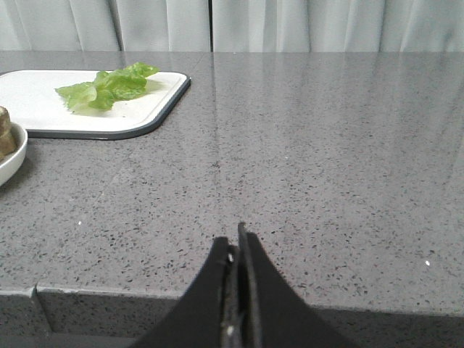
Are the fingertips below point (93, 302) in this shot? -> no
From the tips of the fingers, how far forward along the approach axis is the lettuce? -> 38 cm
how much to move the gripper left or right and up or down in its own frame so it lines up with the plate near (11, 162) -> 18 cm to the left, then 3 cm down
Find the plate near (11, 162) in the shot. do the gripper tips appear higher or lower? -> lower
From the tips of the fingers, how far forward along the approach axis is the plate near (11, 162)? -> 18 cm
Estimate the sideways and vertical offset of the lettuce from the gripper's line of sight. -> 14 cm to the left, then 1 cm up
